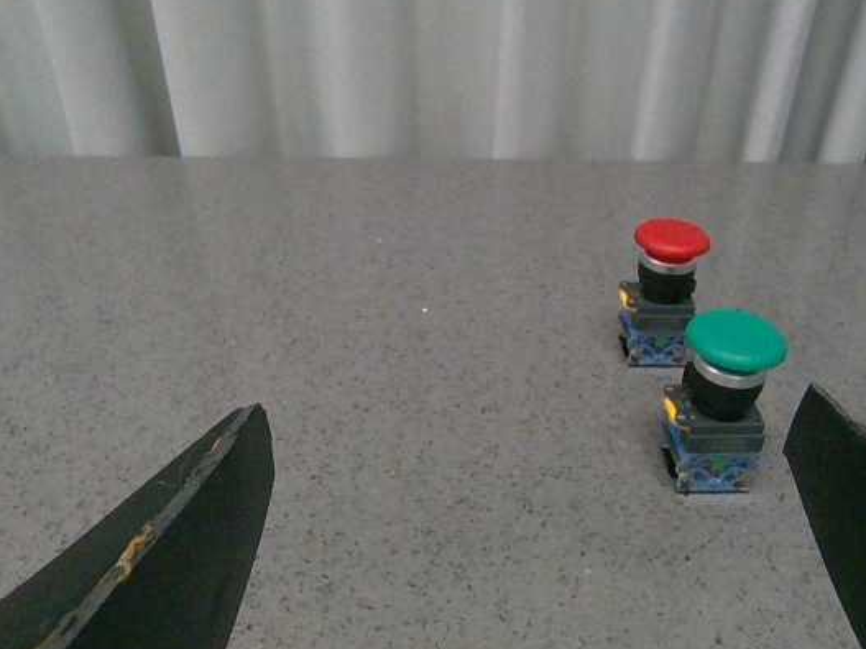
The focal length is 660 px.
Input: Are the gripper fingertips closer than 0.41 metres to the green-capped button at pixel (740,342)? True or false?
Output: True
Input: In the photo, does the red-capped button at pixel (669,240) appear to the left of the hand? True or false?
Output: False
Input: How far ahead, along the approach direction, is the red-capped button at pixel (669,240) from the gripper fingers?
Output: 0.224 metres
